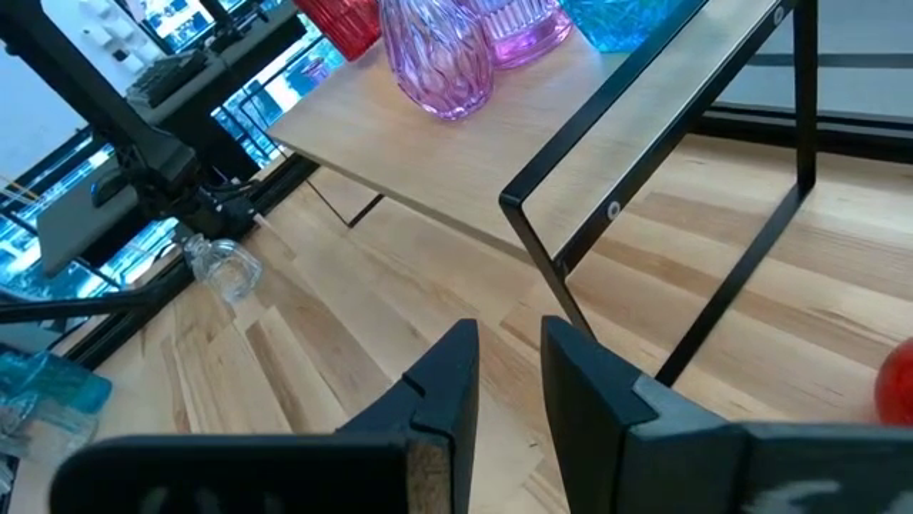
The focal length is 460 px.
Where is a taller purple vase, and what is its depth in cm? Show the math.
Location: (435, 43)
Edge pixels: (390, 66), (486, 42)
Apparent span = √((486 − 390)² + (66 − 42)²) = 99 px
Real span ≈ 5.5 cm
Depth = focal length × real span / apparent span = 460 × 5.5 / 99 = 25.6 cm
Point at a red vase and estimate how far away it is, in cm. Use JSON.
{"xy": [347, 20], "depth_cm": 42.4}
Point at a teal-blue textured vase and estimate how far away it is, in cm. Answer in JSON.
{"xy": [616, 22], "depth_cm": 22.8}
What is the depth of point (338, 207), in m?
0.609
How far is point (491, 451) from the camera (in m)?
0.294
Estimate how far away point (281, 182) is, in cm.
72.5
